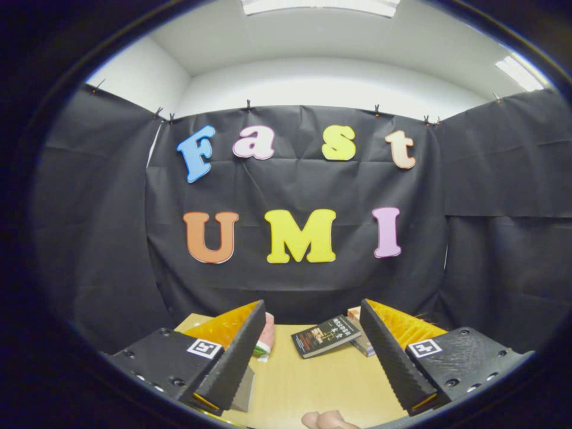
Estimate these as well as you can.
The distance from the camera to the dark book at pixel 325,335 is 24 in.
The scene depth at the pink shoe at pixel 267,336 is 24 in.
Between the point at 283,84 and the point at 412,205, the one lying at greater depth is the point at 283,84.
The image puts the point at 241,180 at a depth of 40 in.
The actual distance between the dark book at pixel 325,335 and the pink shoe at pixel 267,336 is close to 9 in.
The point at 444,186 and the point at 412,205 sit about 12 in from each other.
